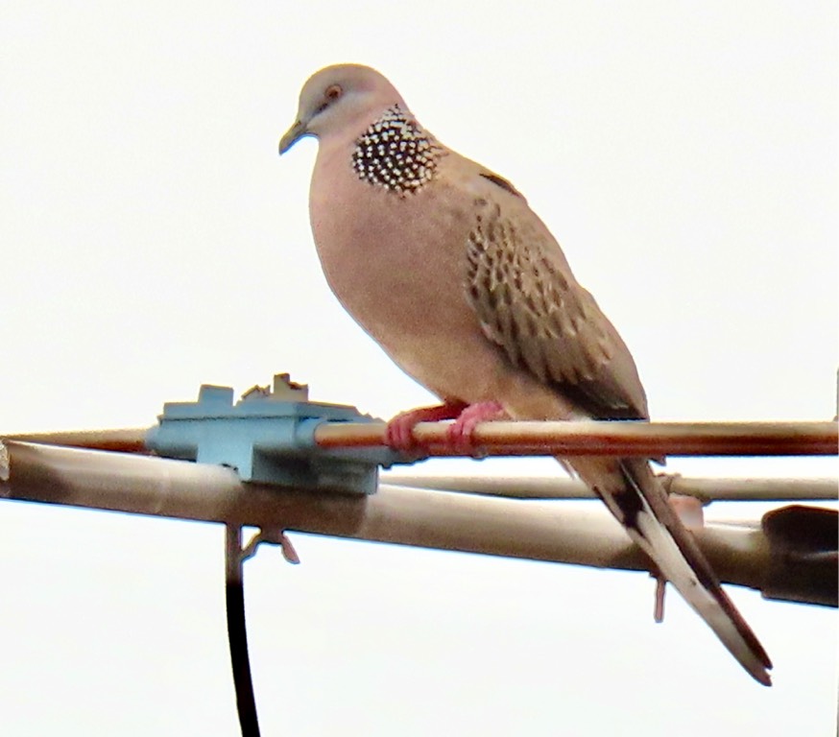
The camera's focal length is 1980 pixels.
Hey, how wide's the bird perched on wire at pixel (481, 309)?
Answer: Roughly 10.4 cm.
The metal bracket at pixel (269, 439) — real length?
Answer: It measures roughly 9.3 cm.
What would a ruler say the bird perched on wire at pixel (481, 309) is, lengthwise?
Answer: 32.1 cm or so.
how far the bird perched on wire at pixel (481, 309) from the metal bracket at pixel (269, 439)
Answer: That's roughly 15.7 cm.
